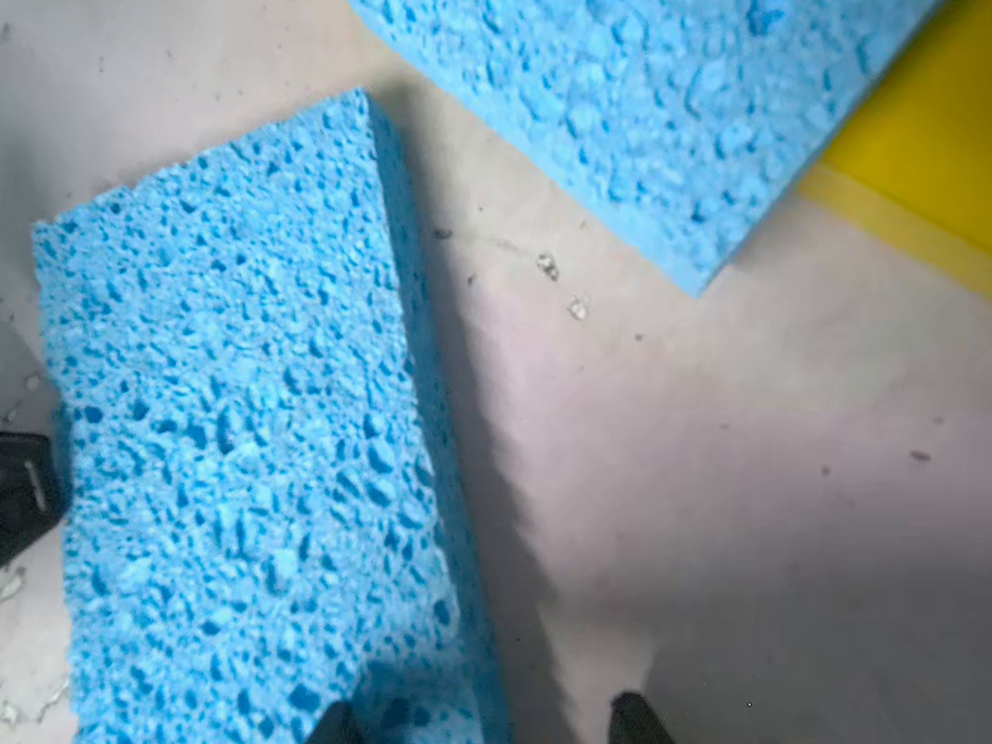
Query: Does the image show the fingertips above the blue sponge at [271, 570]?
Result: No.
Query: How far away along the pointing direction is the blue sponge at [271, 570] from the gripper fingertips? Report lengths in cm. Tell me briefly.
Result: 2 centimetres or so.
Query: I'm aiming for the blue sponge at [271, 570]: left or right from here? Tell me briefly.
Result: left
